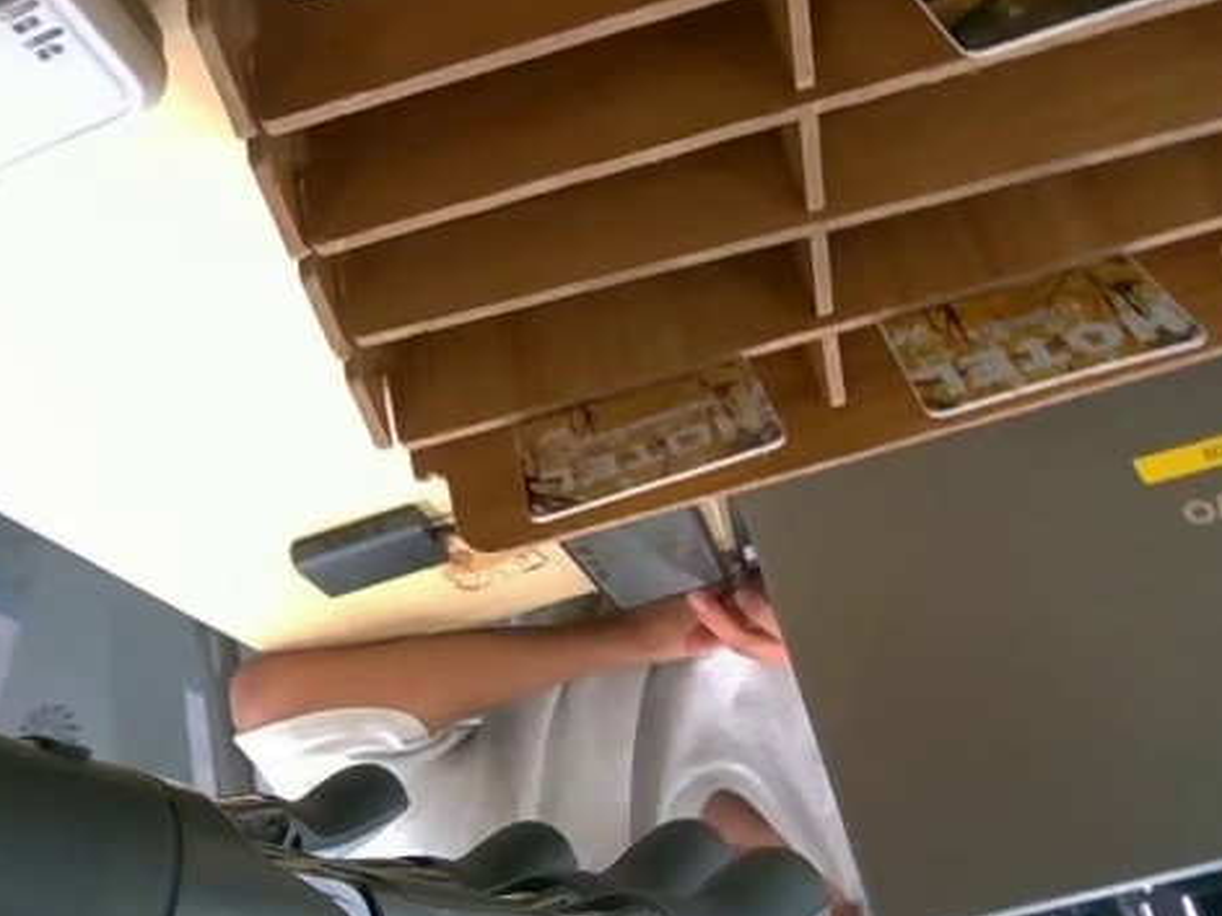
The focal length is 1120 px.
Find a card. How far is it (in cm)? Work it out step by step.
Location: (1010, 343)
Opposite edges: (907, 371), (1172, 297)
Size in pixels = sqrt((1172 - 907)**2 + (371 - 297)**2) = 275 px
Physical size ~ 5.3 cm
Depth = focal length * physical size / size in pixels = 1120 * 5.3 / 275 = 21.6 cm
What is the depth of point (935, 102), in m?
0.228
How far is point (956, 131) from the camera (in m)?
0.225
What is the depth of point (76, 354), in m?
0.379
